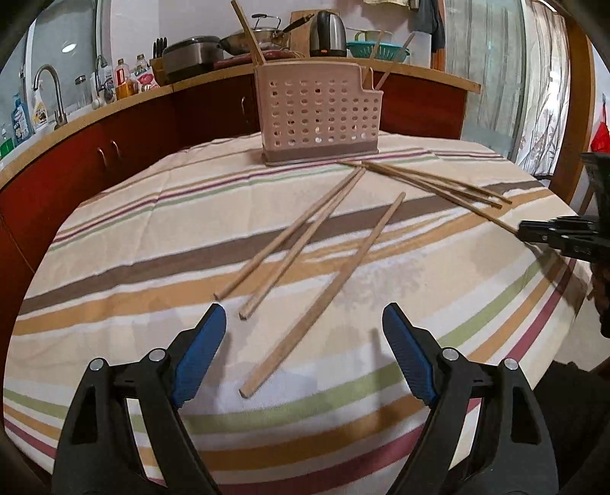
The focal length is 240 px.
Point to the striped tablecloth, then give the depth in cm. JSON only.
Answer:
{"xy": [151, 243], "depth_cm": 20.0}

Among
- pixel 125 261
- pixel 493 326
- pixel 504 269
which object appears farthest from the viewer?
pixel 125 261

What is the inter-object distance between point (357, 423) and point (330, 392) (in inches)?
0.89

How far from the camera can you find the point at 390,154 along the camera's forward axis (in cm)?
34.8

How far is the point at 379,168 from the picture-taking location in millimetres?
295

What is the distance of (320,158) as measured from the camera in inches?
12.72

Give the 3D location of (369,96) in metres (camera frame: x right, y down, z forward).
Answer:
(0.091, -0.214, 0.279)

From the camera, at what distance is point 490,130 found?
110.0cm

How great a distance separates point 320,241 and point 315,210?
4.4cm

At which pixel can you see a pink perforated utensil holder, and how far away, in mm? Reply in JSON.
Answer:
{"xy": [320, 113], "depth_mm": 279}

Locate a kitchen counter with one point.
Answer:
(113, 107)

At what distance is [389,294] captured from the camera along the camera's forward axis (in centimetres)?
15.2

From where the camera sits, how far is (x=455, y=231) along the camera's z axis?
0.657 feet

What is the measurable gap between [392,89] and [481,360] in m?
0.76

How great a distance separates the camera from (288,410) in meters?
0.10

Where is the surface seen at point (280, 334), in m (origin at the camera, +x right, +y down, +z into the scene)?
(-0.015, 0.053, 0.133)

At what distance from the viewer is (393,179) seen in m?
0.28

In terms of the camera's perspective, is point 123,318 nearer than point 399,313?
No

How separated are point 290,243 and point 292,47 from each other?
4.008ft

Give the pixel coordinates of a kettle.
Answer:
(326, 32)

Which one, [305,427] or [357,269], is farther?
[357,269]
